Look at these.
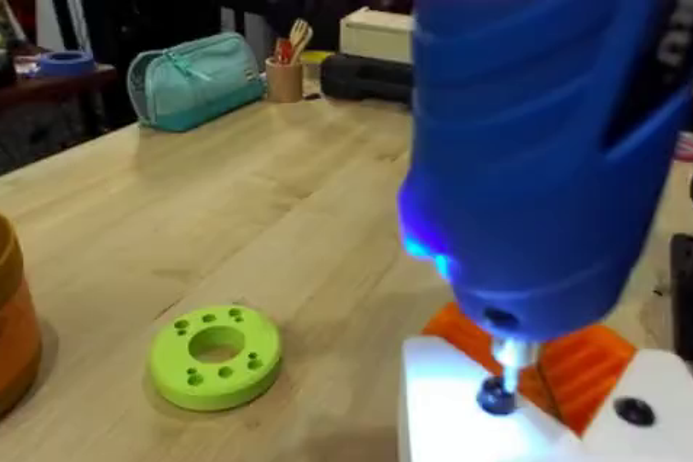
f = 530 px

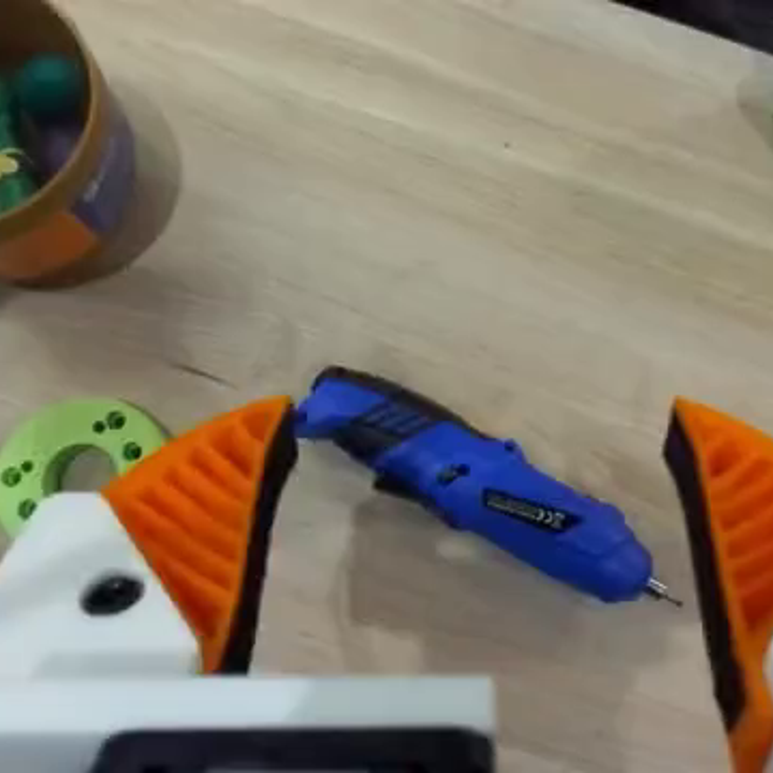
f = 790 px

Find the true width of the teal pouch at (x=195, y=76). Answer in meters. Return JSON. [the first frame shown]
{"result_m": 0.109}
